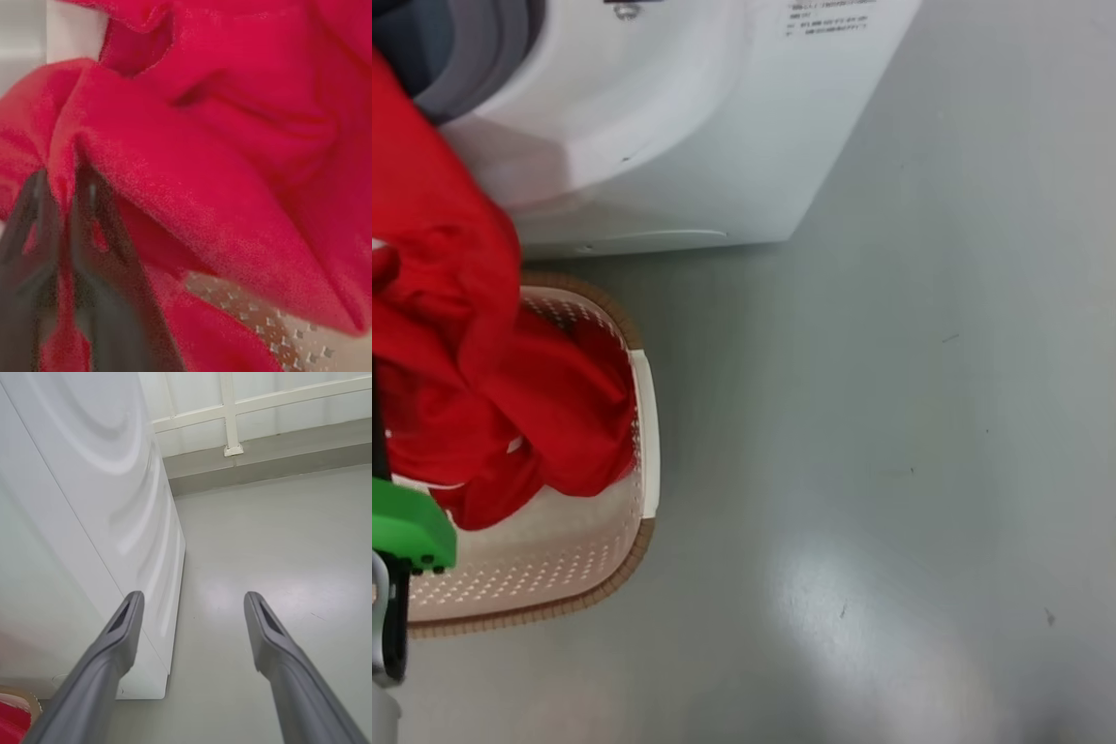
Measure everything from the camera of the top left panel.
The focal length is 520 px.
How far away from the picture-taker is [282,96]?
0.137 metres

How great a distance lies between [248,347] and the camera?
0.806 ft

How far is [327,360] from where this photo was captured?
0.819 feet

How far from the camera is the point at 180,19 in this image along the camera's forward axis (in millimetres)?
126

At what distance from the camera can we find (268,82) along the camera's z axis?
13.5cm

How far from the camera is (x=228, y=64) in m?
0.132
